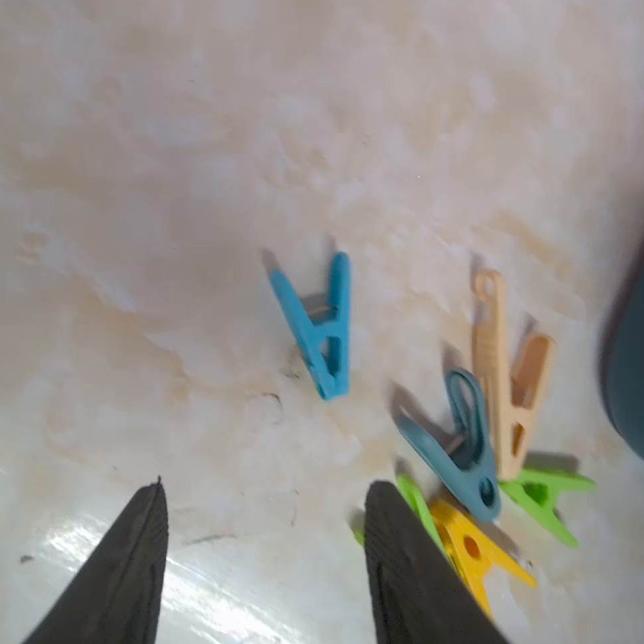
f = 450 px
Operator: After a 10 centimeters push forward along its pointing axis, is the end effector still shy of the blue peg @ <317, 328>? Answer yes or no.
Robot: no
Operator: The blue peg @ <317, 328> sideways from the fingers: how far (cm)?
Robot: right: 2.1 centimeters
